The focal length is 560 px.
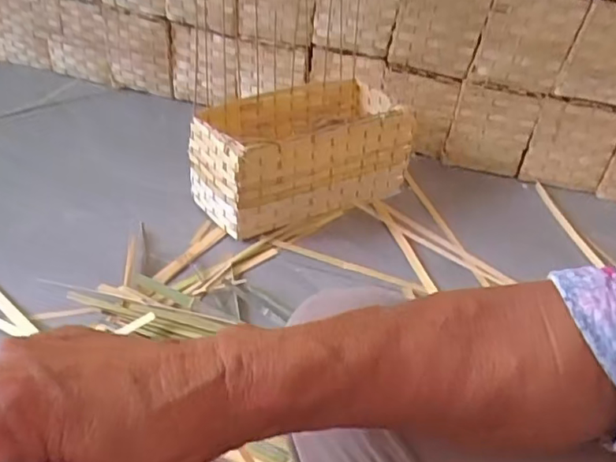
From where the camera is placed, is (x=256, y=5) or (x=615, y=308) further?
(x=256, y=5)

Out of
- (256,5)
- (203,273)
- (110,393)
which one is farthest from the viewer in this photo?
(256,5)

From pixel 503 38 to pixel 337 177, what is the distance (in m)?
0.445

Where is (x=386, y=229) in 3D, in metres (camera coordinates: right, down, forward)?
(0.164, -0.004, 1.158)

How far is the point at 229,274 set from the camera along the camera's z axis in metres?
1.008

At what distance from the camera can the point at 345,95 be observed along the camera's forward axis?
1.263 m

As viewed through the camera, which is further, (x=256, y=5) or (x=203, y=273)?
(x=256, y=5)

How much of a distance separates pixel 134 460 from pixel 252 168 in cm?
85.6

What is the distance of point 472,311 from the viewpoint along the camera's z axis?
265 millimetres

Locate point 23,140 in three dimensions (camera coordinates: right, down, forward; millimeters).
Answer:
(-637, -202, 1245)

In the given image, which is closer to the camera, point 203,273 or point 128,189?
point 203,273

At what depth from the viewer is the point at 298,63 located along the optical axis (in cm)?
141.8

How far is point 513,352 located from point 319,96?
1.058 m

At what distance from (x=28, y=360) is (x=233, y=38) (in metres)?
1.402

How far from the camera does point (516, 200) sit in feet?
4.263

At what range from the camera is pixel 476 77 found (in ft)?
3.979

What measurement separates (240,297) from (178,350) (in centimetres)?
74.4

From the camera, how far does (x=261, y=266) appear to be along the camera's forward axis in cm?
104.3

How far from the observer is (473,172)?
1.347 metres

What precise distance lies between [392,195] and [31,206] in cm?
77.4

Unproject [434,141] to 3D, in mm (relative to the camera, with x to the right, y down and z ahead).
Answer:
(308, -218, 1357)

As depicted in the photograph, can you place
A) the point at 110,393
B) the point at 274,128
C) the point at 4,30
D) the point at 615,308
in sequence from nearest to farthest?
the point at 110,393, the point at 615,308, the point at 274,128, the point at 4,30

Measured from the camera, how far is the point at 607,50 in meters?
1.114
